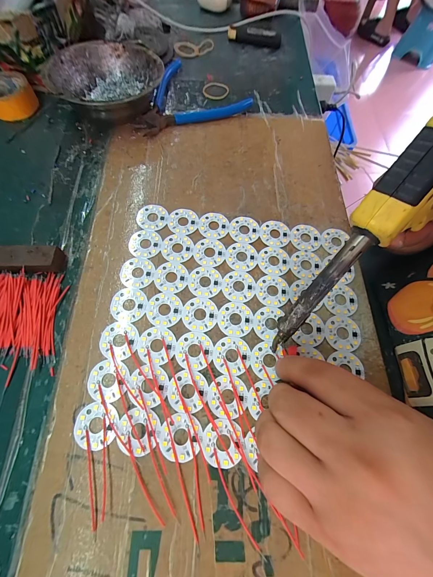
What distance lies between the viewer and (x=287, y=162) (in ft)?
0.947

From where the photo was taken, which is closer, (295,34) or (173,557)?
(173,557)

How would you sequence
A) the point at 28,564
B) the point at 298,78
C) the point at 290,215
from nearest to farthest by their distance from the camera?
the point at 28,564 < the point at 290,215 < the point at 298,78

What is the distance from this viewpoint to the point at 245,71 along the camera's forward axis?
1.167 ft

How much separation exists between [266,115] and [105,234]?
0.840 ft

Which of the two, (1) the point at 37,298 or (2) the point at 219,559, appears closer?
(2) the point at 219,559

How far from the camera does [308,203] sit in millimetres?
265

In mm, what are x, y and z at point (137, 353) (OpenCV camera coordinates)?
(-63, 52, 199)

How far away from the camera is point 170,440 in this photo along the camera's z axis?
0.179 metres

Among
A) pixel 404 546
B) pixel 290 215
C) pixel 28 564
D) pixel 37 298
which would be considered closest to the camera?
pixel 404 546

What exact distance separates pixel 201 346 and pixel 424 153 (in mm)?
191

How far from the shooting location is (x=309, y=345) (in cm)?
20.8

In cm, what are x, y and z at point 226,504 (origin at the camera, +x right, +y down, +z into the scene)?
(0.6, 14.4, 16.7)

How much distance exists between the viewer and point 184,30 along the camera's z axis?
1.225 ft

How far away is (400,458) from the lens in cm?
10.4

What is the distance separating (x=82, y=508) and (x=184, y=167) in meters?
0.305

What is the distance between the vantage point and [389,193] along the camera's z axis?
0.490 feet

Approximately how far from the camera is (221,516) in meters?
0.165

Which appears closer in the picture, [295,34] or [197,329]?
[197,329]

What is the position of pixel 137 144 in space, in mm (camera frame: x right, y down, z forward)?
(-90, -165, 287)

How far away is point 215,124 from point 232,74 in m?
0.103

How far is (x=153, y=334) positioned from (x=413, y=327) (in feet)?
0.651

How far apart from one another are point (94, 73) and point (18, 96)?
0.094 metres
